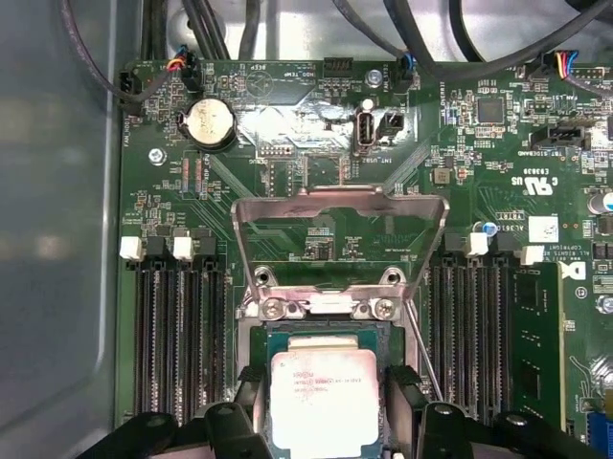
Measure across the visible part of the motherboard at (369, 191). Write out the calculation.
Physical span ≈ 12.9 cm
Endpoints: (363, 359), (374, 61)
Span in pixels = √((374 - 363)² + (359 - 61)²) = 298 px
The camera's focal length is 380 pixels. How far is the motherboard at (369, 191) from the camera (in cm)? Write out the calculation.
Distance from the camera = focal length · physical span / span in pixels = 380 · 12.9 / 298 = 16.4 cm
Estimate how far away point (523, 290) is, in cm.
15.0
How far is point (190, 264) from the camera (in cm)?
15.8
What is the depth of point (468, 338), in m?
0.160
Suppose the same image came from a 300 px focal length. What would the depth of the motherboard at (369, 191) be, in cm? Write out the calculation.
Distance from the camera = focal length · physical span / span in pixels = 300 · 12.9 / 298 = 13.0 cm
